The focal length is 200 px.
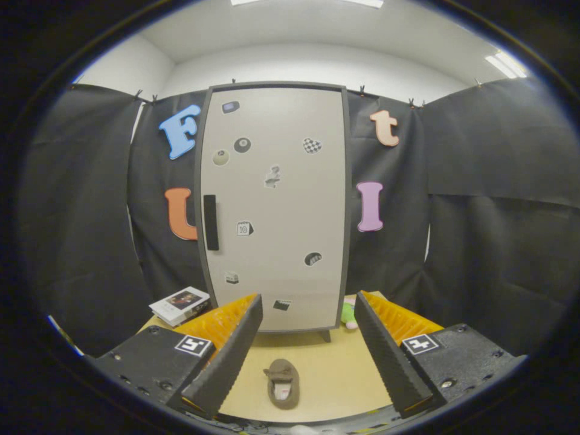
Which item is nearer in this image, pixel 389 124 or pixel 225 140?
pixel 225 140

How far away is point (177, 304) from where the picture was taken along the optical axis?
623 mm

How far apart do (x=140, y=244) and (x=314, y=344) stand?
1094mm

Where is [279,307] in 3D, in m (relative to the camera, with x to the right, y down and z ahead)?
(-0.035, 0.302, 0.512)

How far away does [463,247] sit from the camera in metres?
0.691

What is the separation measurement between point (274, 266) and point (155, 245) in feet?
2.705

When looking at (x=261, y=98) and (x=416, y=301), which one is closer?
(x=261, y=98)

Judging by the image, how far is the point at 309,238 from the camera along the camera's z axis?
18.96 inches

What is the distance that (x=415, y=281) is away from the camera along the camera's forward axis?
102.8 cm

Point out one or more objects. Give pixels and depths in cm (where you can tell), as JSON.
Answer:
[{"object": "shoe cabinet", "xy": [273, 205], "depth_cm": 46.3}, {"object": "slipper", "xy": [281, 382]}]

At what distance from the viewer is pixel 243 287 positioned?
49.3 centimetres

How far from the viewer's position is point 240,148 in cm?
43.8

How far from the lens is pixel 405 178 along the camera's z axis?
38.53 inches

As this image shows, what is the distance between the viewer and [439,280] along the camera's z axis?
0.841 m

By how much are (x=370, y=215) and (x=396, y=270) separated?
1.493 ft

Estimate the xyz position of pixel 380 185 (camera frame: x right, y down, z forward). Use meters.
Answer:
(0.497, -0.207, 0.977)

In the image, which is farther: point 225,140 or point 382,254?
point 382,254

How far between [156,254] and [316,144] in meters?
1.055
